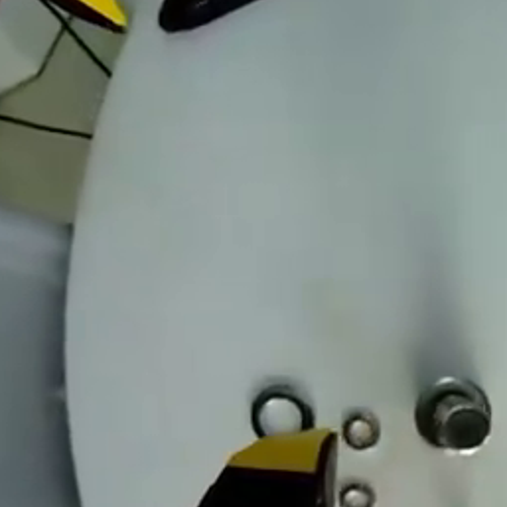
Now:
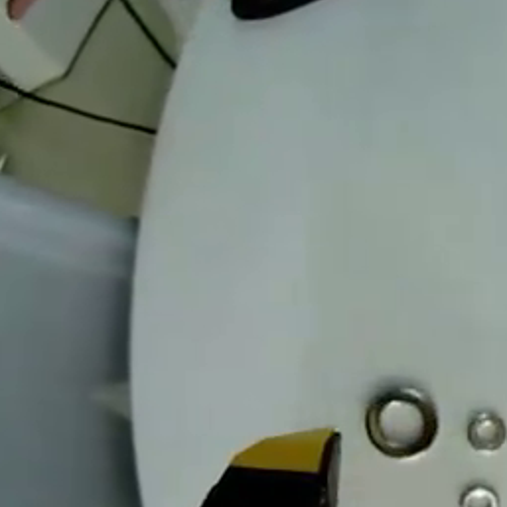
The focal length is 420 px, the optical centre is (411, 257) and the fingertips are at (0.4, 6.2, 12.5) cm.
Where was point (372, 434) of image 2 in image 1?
[257, 428]
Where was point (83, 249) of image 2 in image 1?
[27, 256]
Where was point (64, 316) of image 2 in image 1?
[10, 321]
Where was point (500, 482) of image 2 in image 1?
[378, 482]
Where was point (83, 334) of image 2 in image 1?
[27, 335]
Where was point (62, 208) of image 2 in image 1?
[5, 220]
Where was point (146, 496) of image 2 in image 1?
[82, 491]
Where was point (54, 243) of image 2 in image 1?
[2, 252]
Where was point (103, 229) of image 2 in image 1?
[43, 237]
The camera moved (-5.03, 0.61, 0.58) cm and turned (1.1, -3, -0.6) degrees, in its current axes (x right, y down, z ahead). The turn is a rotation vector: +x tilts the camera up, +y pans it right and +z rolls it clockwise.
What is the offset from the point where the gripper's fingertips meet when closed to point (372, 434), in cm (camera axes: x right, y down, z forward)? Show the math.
Match in image 1: (257, 428)
Lens distortion: too large to triangulate
Depth by eye ≈ 19.1 cm
Right of the camera ≈ -1.9 cm
Down from the camera ≈ 8.6 cm
Offset = (right, down, depth) - fingertips = (-1.9, 8.6, 19.1) - (0.4, 6.2, 12.5) = (-2.3, 2.4, 6.6) cm
Would closing now pinch that exact spot? no
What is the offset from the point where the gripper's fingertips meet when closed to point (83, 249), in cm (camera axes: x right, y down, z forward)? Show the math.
Match in image 1: (27, 256)
Lens distortion: too large to triangulate
Depth by eye ≈ 21.4 cm
Right of the camera ≈ -21.6 cm
Down from the camera ≈ -0.5 cm
Offset = (right, down, depth) - fingertips = (-21.6, -0.5, 21.4) - (0.4, 6.2, 12.5) = (-22.0, -6.7, 8.9) cm
Would closing now pinch that exact spot? no
